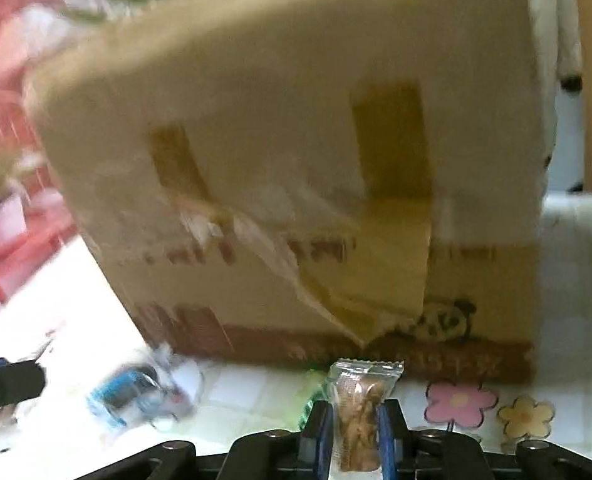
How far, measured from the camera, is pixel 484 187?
0.591ft

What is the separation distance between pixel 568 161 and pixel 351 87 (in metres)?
0.845

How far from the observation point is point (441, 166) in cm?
18.2

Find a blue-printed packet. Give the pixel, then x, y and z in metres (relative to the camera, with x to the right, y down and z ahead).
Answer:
(133, 398), at (-0.114, 0.104, 0.295)

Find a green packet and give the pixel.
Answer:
[309, 408]

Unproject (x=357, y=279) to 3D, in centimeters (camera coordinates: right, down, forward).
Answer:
(2.2, 1.4, 16.7)

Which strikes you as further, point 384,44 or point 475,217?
point 475,217

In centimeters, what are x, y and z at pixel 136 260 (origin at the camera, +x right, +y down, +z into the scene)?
(-10.6, 1.1, 29.9)

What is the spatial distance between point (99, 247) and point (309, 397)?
0.177 metres

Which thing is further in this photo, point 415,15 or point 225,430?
point 225,430

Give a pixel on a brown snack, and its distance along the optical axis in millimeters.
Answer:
(359,420), 124 millimeters

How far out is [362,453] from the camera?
0.117m

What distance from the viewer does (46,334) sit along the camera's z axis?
17.86 inches

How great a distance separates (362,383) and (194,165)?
5.70 inches

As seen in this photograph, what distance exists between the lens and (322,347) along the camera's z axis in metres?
0.276

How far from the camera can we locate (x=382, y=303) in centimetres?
16.0

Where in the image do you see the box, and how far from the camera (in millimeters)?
[315, 192], 213 millimeters

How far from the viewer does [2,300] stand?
3.138ft

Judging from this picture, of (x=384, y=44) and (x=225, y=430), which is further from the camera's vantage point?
(x=225, y=430)

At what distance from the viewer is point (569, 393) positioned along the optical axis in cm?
21.7

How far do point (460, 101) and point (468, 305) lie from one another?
0.102m
